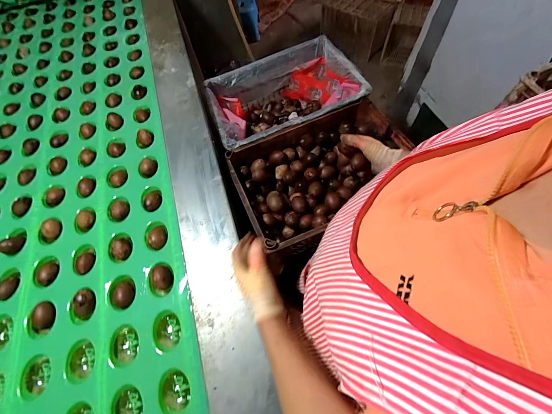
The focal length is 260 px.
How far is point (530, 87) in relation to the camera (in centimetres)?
57.7

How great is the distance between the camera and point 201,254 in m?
0.523

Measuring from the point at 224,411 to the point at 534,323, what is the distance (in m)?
0.435

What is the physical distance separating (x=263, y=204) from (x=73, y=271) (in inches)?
17.26

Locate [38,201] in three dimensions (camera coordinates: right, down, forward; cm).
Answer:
(-57.9, -1.4, 62.8)

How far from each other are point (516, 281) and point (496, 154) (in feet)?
0.433

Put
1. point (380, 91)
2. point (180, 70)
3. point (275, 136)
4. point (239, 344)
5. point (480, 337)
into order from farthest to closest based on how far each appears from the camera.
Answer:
point (380, 91), point (180, 70), point (275, 136), point (239, 344), point (480, 337)

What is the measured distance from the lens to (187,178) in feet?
1.999

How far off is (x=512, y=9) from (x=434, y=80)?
0.970 feet

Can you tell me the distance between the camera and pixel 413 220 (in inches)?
8.95

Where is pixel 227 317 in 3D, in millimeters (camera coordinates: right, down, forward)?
(-87, 199, 464)

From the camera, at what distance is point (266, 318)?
0.372m

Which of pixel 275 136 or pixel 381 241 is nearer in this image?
pixel 381 241

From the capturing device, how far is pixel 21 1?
1.003 m

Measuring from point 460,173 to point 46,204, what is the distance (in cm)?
82.4

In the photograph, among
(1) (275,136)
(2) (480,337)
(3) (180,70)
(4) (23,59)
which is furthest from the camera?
(4) (23,59)

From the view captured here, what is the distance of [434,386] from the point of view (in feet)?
0.436

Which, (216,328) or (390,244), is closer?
(390,244)

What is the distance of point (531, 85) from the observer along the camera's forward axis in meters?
0.575

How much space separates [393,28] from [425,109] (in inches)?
32.37

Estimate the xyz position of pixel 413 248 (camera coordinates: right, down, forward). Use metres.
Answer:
(0.110, 0.034, 0.207)

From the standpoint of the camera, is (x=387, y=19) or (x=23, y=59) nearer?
(x=23, y=59)

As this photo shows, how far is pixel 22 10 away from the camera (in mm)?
1007
